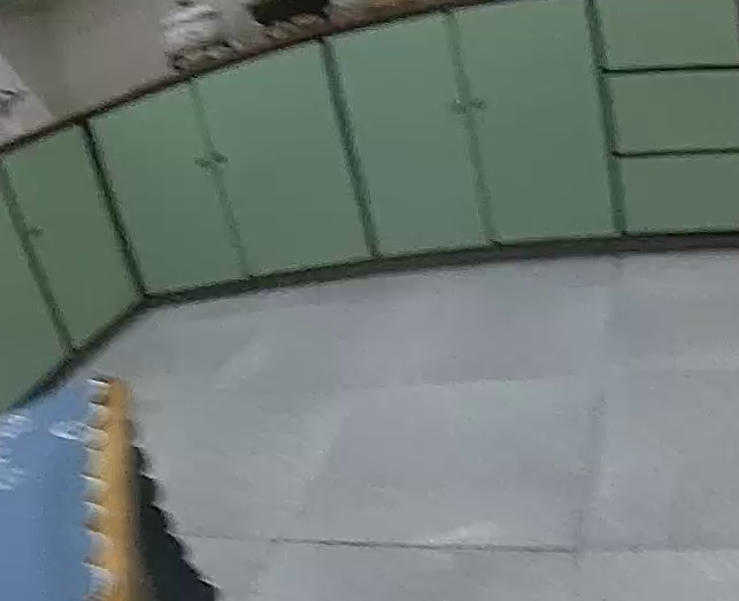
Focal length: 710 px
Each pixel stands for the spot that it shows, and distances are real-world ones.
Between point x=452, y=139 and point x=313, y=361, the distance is 74 centimeters.
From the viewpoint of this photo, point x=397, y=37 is 188 centimeters away.
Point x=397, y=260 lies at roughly 218 centimeters from the camera.
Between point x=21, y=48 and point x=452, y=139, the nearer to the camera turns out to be point x=452, y=139.
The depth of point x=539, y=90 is 181 centimeters.
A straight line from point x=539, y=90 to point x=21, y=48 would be 221 centimeters long.
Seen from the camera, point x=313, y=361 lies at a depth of 175 centimeters.
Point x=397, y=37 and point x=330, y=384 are 98 centimeters apart.
